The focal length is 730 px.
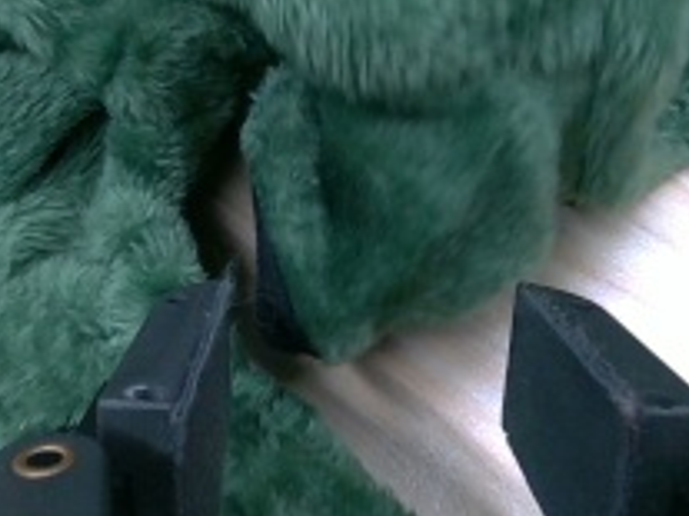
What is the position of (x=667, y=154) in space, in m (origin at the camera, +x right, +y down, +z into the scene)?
(0.063, -0.020, 0.146)

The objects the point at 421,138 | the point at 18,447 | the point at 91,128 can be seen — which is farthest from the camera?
the point at 91,128

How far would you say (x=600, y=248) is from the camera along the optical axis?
14.5 centimetres

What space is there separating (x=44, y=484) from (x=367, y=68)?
0.241ft

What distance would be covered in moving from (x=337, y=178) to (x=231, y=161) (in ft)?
0.15

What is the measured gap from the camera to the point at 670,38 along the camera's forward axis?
117mm

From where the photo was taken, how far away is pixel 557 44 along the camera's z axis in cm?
11.1

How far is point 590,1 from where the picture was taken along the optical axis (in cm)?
11.0

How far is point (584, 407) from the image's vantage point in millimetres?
77

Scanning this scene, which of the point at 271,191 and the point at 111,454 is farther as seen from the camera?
the point at 271,191

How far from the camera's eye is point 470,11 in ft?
0.35

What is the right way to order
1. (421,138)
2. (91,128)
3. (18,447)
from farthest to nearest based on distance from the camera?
(91,128) > (421,138) > (18,447)

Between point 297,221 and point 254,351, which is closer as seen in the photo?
point 297,221

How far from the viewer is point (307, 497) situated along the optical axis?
0.10 m

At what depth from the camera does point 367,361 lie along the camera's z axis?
13.9cm

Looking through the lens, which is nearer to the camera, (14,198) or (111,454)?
(111,454)

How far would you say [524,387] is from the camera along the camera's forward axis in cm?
9.3

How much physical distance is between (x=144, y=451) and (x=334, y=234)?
61 millimetres

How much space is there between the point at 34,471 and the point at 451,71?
0.256ft

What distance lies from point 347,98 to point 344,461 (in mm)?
58

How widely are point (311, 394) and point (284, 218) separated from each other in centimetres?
3.7

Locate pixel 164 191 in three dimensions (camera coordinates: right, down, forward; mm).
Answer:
(-32, -12, 128)

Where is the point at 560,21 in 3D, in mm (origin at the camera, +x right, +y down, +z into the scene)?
(32, -35, 110)
